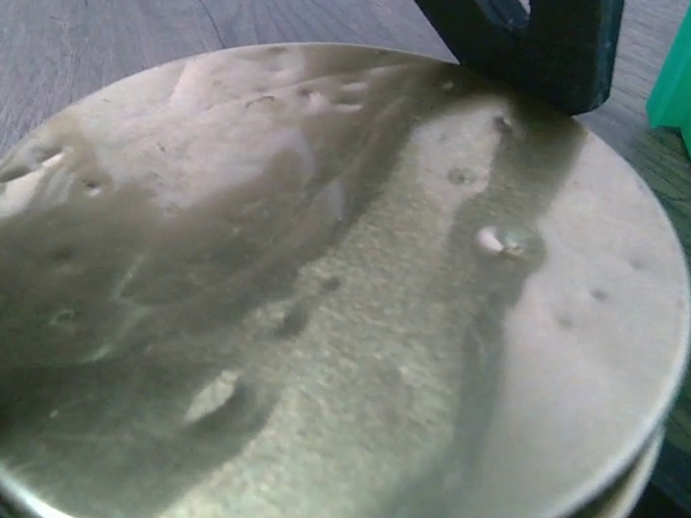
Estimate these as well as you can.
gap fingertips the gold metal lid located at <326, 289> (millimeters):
51
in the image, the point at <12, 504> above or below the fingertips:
below
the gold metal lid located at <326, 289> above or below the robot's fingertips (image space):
above
